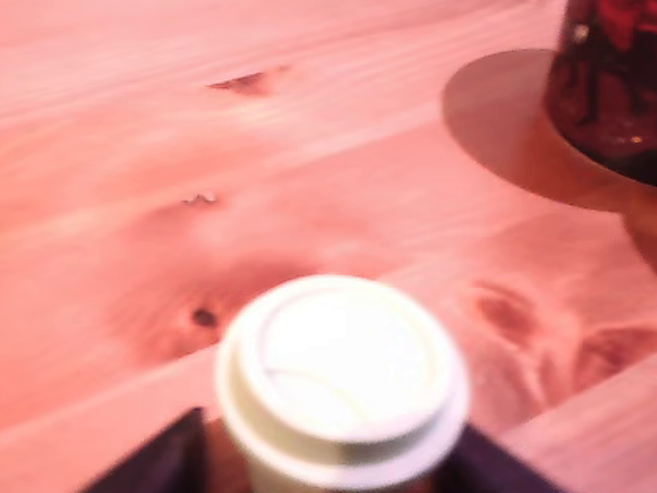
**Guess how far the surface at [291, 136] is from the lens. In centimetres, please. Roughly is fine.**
21 cm.

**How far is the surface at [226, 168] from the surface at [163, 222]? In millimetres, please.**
27 mm.

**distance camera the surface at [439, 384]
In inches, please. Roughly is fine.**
4 in.

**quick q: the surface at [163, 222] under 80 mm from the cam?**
Nope.

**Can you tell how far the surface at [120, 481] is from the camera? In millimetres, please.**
99 mm.

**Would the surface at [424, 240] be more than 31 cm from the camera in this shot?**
Nope.

